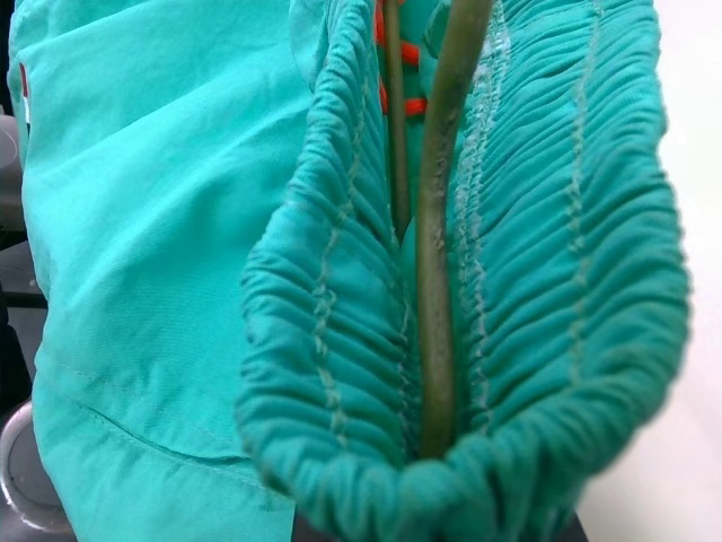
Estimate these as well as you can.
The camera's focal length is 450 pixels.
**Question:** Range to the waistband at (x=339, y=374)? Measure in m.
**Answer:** About 0.073 m

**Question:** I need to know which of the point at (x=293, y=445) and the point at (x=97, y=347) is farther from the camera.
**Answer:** The point at (x=97, y=347)

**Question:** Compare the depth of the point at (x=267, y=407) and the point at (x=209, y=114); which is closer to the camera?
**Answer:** The point at (x=267, y=407)

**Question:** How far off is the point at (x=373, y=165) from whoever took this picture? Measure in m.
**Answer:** About 0.087 m

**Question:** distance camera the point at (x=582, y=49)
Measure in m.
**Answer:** About 0.088 m

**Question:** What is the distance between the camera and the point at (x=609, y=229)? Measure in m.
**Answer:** About 0.073 m

